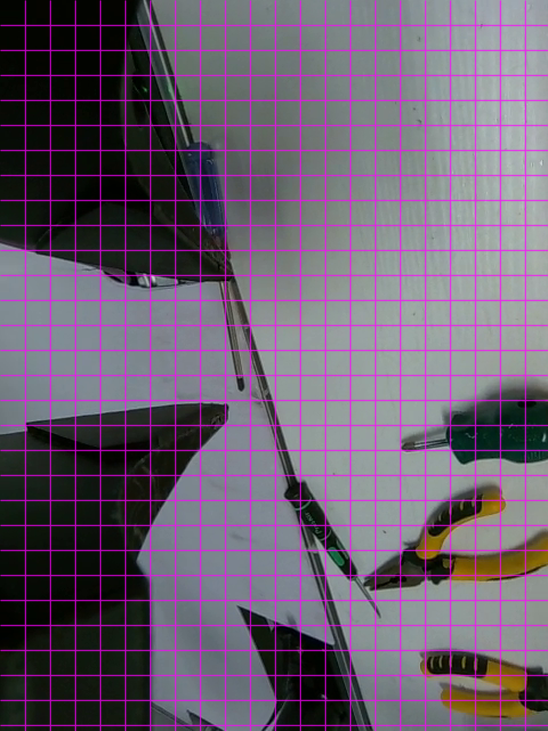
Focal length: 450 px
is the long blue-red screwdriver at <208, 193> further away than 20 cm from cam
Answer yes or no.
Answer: Yes
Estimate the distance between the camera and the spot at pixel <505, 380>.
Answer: 24.8 cm
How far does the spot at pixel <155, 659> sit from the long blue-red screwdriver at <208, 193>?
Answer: 77.2 cm
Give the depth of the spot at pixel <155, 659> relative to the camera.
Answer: 73.6 cm
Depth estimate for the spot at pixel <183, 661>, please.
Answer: 67.7 cm
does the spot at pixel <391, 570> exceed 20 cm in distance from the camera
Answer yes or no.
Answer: Yes
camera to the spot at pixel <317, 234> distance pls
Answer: 26.3 cm
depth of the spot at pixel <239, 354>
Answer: 33.2 cm
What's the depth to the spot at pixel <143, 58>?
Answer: 26.5 cm
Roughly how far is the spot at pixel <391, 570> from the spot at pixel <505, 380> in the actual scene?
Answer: 18.6 cm
